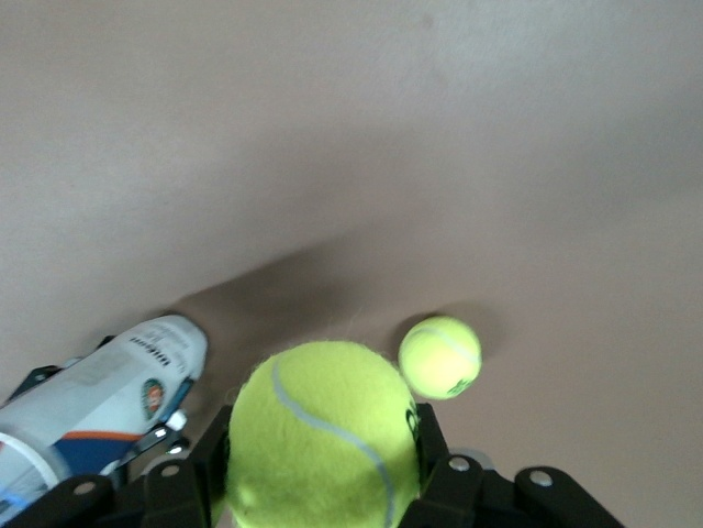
(1) Find the depth of the ball near (324, 433).
Options: 61 millimetres | 119 millimetres
Solution: 119 millimetres
(2) Taking depth into account, what's the distance between the ball near (324, 433) and the surface at (368, 25)?
Options: 291 millimetres | 162 millimetres
Solution: 291 millimetres
(3) how far is it the surface at (327, 488) to the surface at (174, 481)
Options: 68 millimetres | 40 millimetres
Solution: 40 millimetres
(4) Report the depth value at the surface at (182, 369).
Options: 175 millimetres | 353 millimetres
Solution: 353 millimetres
(5) Roughly how much farther back than the surface at (174, 481) is the surface at (226, 325)?
Options: 299 millimetres | 465 millimetres
Solution: 299 millimetres
(6) Compute the depth of the surface at (342, 161) in camera coordinates.
Options: 575 millimetres | 206 millimetres | 344 millimetres
Solution: 344 millimetres
(7) What's the camera depth reading for the surface at (602, 199)?
Options: 343 millimetres | 231 millimetres
Solution: 343 millimetres
